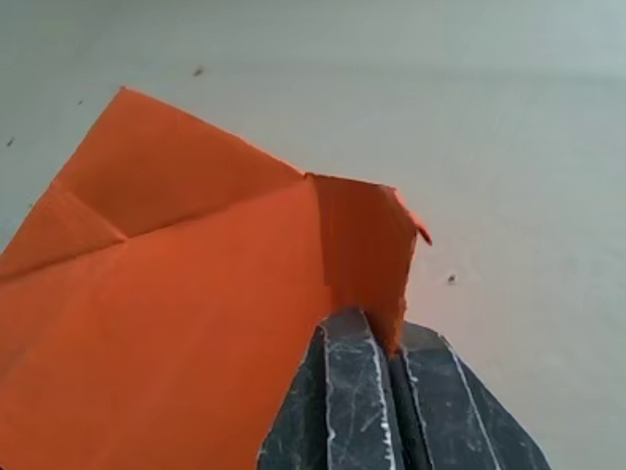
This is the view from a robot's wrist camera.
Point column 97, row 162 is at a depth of 160 millimeters.
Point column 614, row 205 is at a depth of 108 millimeters.
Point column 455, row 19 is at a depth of 149 millimeters.
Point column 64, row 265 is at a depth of 151 millimeters.
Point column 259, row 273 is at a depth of 126 millimeters.
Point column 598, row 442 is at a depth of 88 millimeters.
